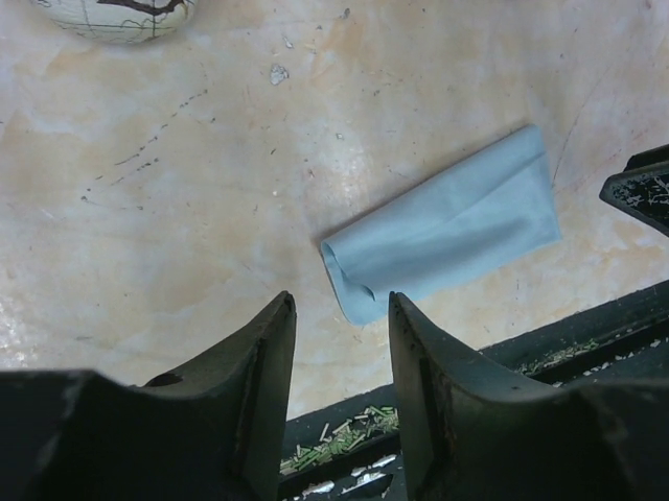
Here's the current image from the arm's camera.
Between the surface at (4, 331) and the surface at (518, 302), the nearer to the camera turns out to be the surface at (4, 331).
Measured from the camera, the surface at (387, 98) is 0.200 meters away.
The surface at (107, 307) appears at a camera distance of 0.173 meters.
